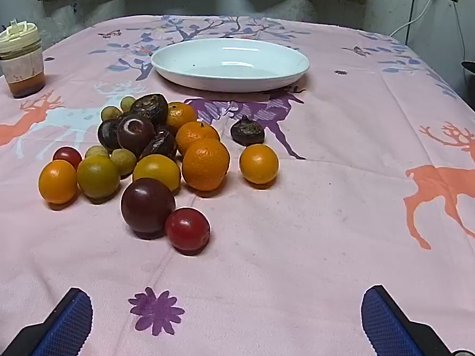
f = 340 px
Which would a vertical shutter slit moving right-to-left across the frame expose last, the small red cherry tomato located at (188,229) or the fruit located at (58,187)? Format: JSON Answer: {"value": "the fruit"}
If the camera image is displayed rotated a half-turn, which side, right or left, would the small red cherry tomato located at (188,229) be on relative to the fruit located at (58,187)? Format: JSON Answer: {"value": "left"}
